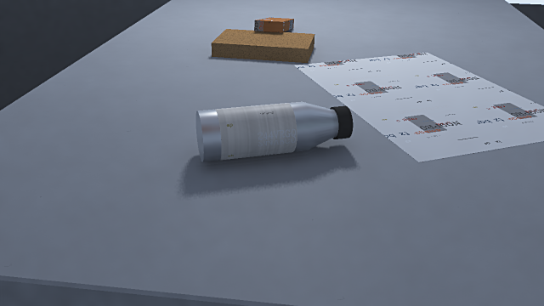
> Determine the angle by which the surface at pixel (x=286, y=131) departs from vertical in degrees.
17°
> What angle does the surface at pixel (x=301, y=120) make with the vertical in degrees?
39°
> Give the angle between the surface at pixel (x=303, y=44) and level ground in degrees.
1°
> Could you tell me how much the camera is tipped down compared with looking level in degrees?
27°
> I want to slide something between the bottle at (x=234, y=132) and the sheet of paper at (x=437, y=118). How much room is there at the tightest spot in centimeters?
4.5 centimeters
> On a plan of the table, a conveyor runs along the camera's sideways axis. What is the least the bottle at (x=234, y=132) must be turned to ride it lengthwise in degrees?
15°
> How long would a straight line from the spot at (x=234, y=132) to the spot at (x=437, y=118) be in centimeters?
23.6 centimeters
